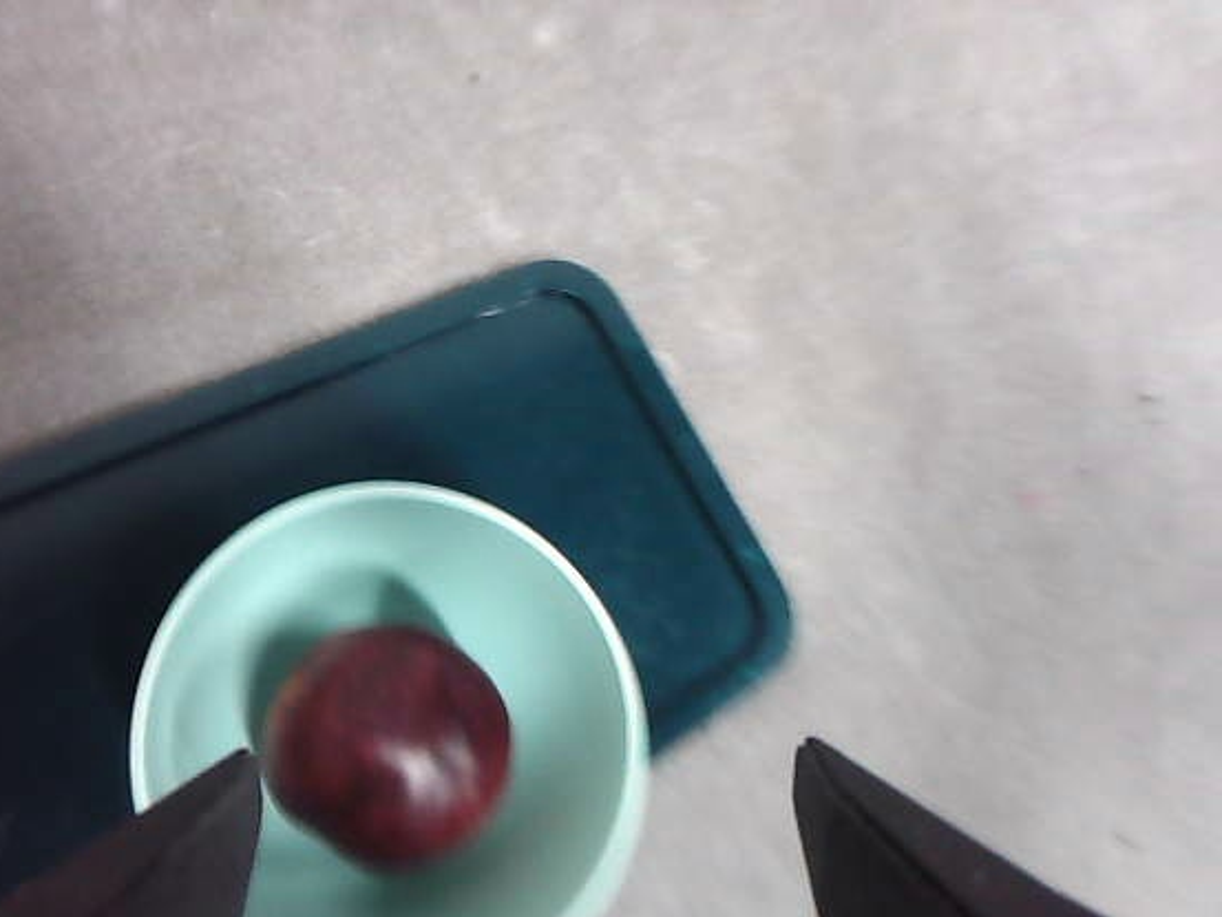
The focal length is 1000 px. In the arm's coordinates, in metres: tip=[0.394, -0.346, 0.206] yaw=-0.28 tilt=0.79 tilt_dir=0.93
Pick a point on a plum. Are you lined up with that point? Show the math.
Plum: pixel (392, 743)
Where the gripper would land, going straight down: (348, 848)
Gap right in the picture: about 0.008 m
Gap up in the picture: about 0.024 m
Picture right, in the arm's axes = (cos(yaw), sin(yaw)) = (cos(-0.28), sin(-0.28)) = (0.961, -0.276)
Picture up, in the arm's axes = (-sin(yaw), cos(yaw)) = (0.276, 0.961)
Move = gap right * picture right + gap up * picture up = 0.008 * (0.961, -0.276) + 0.024 * (0.276, 0.961) = (0.014, 0.021) m
New position = tip + move = (0.394, -0.346) + (0.014, 0.021) = (0.408, -0.325) m
Length of the move = sqrt(0.014^2 + 0.021^2) = 0.025 m
Lined up (within 0.02 m)? 0.025 >= 0.02, so no
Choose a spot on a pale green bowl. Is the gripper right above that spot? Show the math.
Pale green bowl: pixel (582, 644)
Where the gripper would land, going straight down: (348, 848)
Gap right in the picture: about 0.057 m
Gap up in the picture: about 0.052 m
Picture right, in the arm's axes = (cos(yaw), sin(yaw)) = (cos(-0.28), sin(-0.28)) = (0.961, -0.276)
Picture up, in the arm's axes = (-sin(yaw), cos(yaw)) = (0.276, 0.961)
Move = gap right * picture right + gap up * picture up = 0.057 * (0.961, -0.276) + 0.052 * (0.276, 0.961) = (0.069, 0.034) m
New position = tip + move = (0.394, -0.346) + (0.069, 0.034) = (0.463, -0.312) m
Length of the move = sqrt(0.069^2 + 0.034^2) = 0.077 m
Lined up (within 0.02 m)? 0.077 >= 0.02, so no
